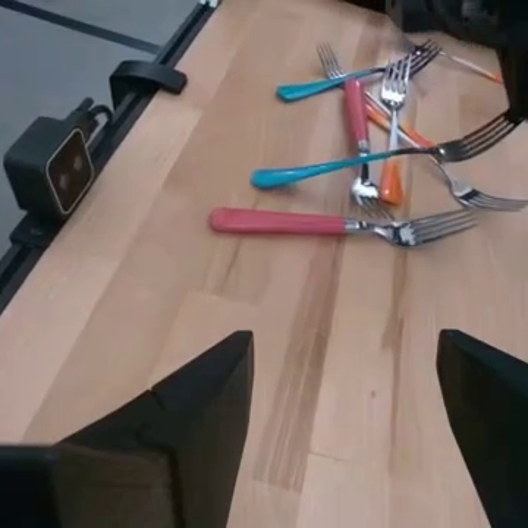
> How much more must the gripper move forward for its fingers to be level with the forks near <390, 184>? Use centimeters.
29.4 cm
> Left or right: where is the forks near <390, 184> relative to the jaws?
right
